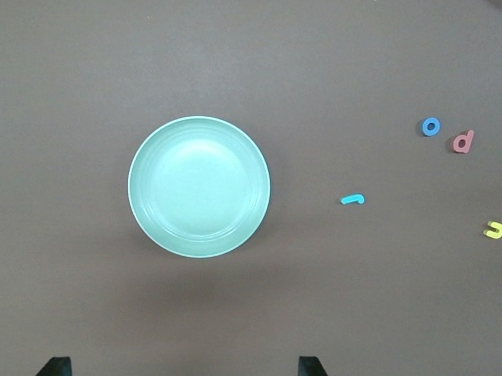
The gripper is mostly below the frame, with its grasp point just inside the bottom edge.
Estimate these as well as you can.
The straight-line distance between the gripper tips and the green plate at (x=199, y=188) is 16 inches.
